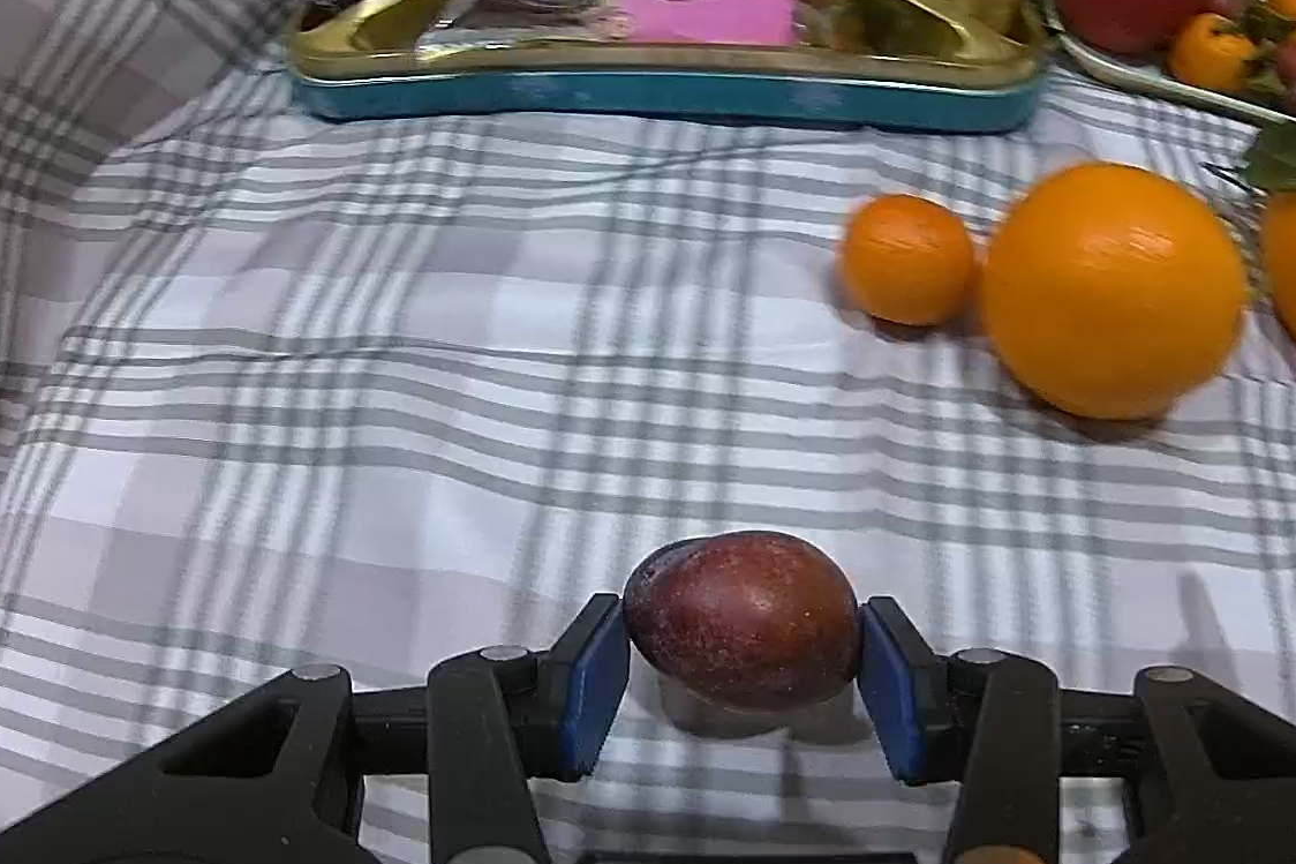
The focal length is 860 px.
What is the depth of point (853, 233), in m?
0.230
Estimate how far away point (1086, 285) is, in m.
0.191
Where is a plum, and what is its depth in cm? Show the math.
Position in the image: (744, 622)
Edge pixels: (733, 532), (753, 714)
Apparent span = √((753 - 733)² + (714 - 532)²) = 183 px
True span ≈ 3.1 cm
Depth = focal length · true span / apparent span = 860 · 3.1 / 183 = 14.6 cm
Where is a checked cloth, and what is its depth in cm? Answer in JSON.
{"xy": [340, 380], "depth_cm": 22.0}
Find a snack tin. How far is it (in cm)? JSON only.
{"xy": [669, 85], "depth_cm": 28.4}
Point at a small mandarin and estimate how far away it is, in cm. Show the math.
Position in the image: (908, 258)
Edge pixels: (893, 324), (924, 198)
Apparent span = √((924 - 893)² + (324 - 198)²) = 130 px
True span ≈ 3.6 cm
Depth = focal length · true span / apparent span = 860 · 3.6 / 130 = 23.8 cm
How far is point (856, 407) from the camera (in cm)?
22.7
